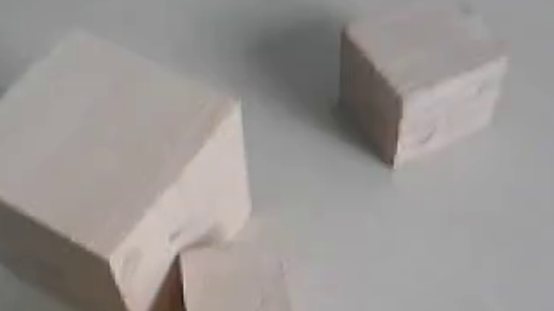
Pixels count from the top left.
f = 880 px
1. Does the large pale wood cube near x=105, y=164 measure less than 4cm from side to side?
Nope
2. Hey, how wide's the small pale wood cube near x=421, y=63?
Approx. 7cm
